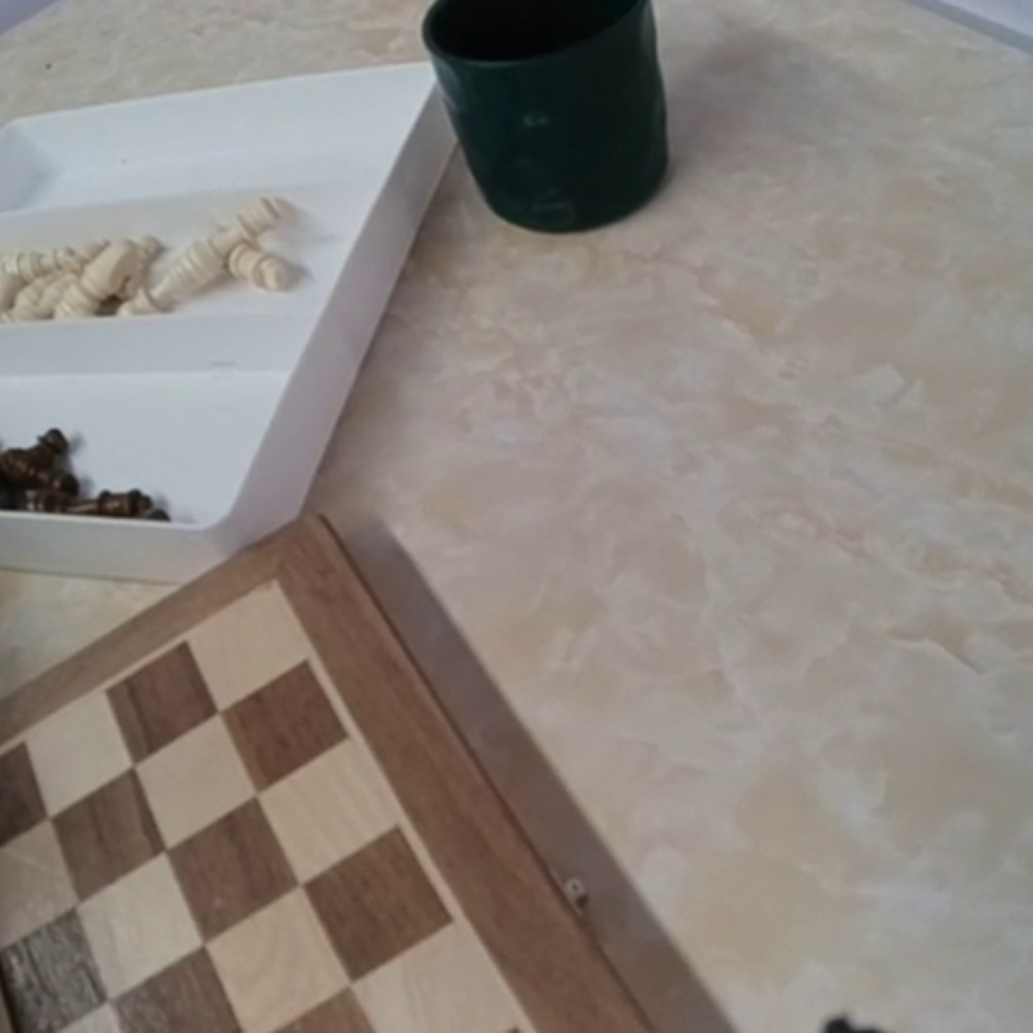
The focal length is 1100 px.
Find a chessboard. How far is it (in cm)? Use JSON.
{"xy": [233, 823], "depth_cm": 28.6}
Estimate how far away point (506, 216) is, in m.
0.448
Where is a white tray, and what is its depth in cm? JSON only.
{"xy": [203, 407], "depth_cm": 42.3}
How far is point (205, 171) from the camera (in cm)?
53.5
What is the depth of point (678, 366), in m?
0.383
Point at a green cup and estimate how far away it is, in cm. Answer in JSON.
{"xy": [554, 91], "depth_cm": 38.1}
